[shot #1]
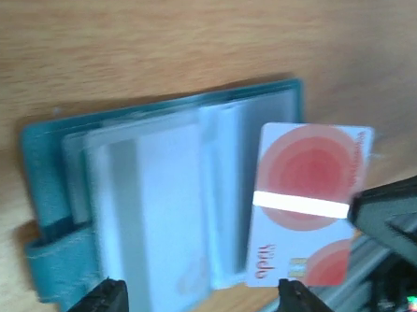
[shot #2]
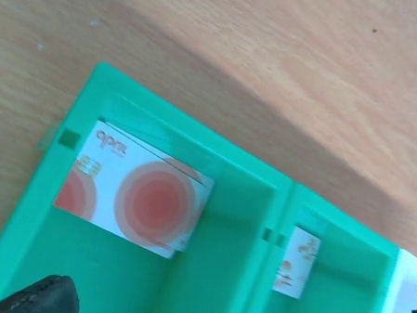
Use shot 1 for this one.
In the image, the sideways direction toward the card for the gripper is right.
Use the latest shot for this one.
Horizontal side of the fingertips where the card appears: left
